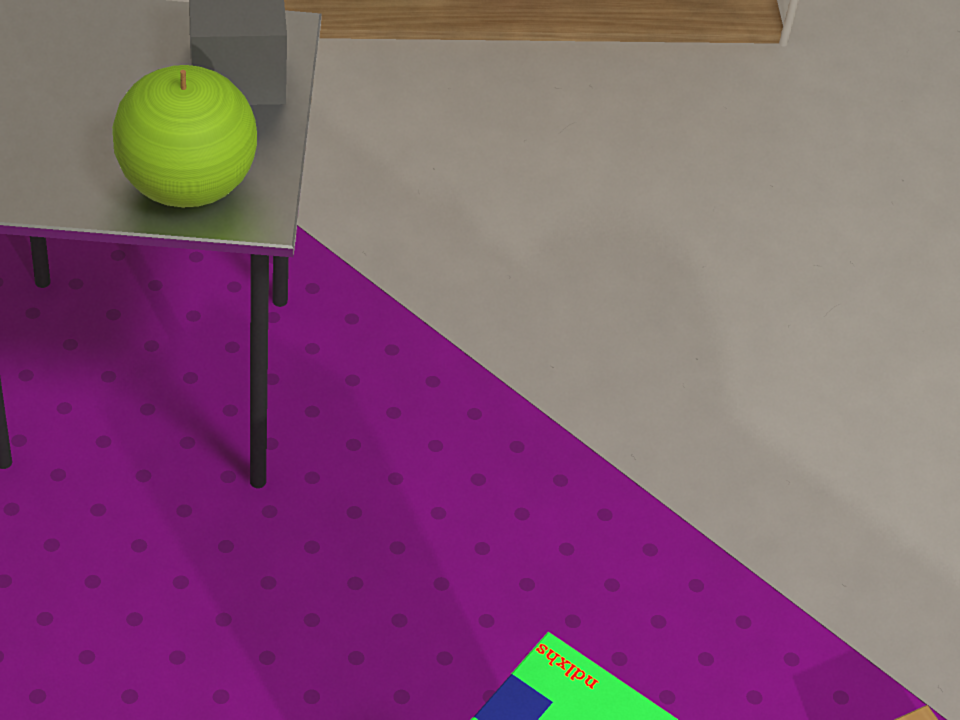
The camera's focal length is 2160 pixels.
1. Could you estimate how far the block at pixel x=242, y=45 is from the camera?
40.3 inches
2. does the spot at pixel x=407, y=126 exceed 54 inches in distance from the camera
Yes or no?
yes
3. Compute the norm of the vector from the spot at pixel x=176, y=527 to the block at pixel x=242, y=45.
10.7 inches
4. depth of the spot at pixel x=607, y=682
35.0 inches
